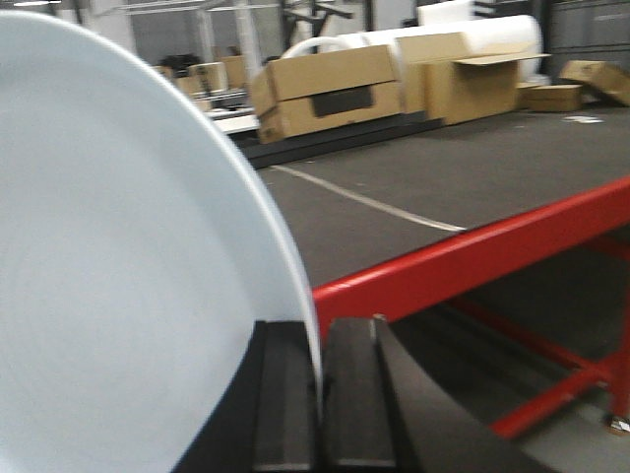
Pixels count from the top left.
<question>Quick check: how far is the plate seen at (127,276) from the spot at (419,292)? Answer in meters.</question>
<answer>That's roughly 0.685 meters.</answer>
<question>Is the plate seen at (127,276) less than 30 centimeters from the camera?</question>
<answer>yes</answer>
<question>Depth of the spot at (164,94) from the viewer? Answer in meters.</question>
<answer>It's 0.115 meters away.</answer>
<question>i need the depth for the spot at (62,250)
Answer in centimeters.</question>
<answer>Looks like 15.6 centimeters.</answer>
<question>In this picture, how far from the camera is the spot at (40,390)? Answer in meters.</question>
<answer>0.165 meters, roughly.</answer>
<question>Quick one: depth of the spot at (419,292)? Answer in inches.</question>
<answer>Its depth is about 31.3 inches.</answer>
